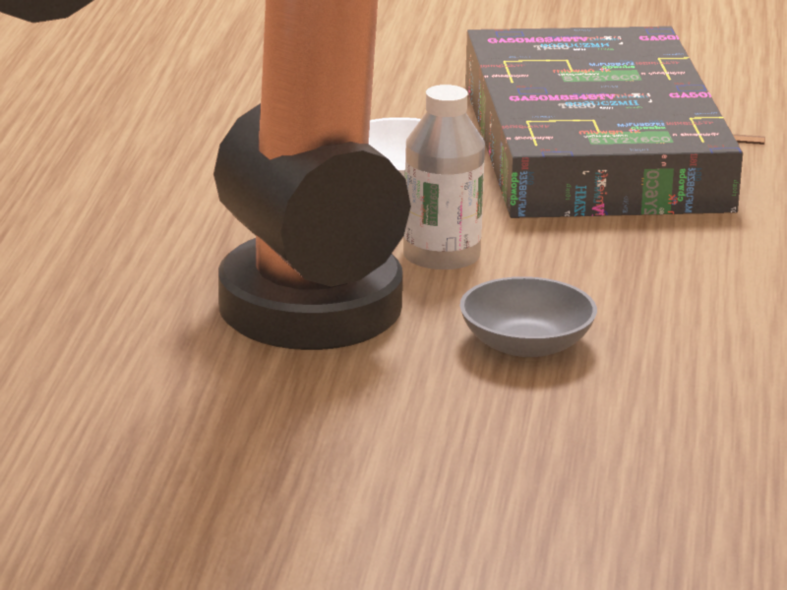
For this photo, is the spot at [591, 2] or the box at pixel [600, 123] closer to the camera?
The box at pixel [600, 123].
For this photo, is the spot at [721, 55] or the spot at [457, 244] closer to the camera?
The spot at [457, 244].
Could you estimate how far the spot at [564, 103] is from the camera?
Roughly 2.01 meters.
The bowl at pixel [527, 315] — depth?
Roughly 1.78 meters.
